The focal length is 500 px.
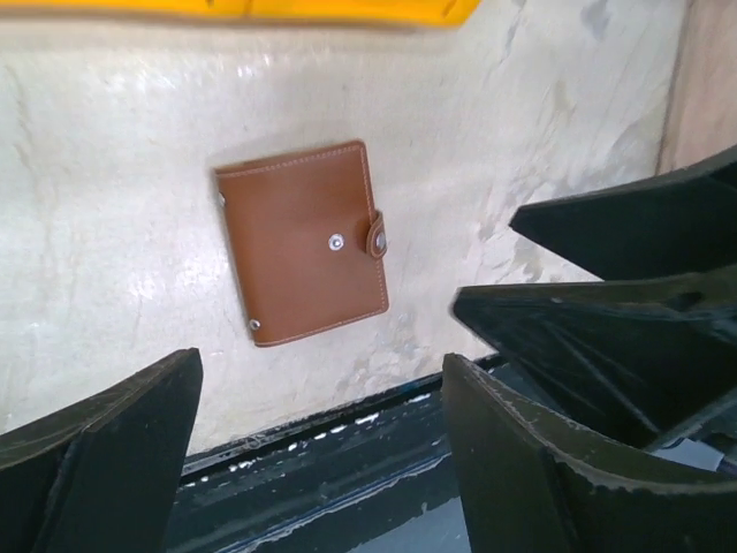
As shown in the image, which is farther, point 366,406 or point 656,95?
point 656,95

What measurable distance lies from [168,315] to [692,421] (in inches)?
9.21

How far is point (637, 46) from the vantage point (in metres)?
0.389

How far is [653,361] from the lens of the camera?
0.156 m

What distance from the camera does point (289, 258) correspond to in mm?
270

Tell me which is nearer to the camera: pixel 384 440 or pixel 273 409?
pixel 273 409

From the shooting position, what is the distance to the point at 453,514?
16.87 inches

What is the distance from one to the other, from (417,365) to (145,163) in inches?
9.07

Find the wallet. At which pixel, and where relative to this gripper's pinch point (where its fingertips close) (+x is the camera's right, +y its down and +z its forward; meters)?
(306, 254), offset (-0.020, -0.038, 0.125)

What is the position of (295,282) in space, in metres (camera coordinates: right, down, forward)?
(-0.041, 0.004, 0.276)

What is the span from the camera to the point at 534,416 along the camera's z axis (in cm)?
9.5

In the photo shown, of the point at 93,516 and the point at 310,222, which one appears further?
the point at 310,222

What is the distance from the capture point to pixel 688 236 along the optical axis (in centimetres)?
21.2

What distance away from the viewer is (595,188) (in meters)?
0.412

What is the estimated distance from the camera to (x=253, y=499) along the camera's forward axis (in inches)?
12.65

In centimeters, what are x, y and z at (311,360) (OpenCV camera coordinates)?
(-3.7, 5.4, 31.8)

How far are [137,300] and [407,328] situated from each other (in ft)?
0.590

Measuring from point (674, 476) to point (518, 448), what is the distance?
0.027m
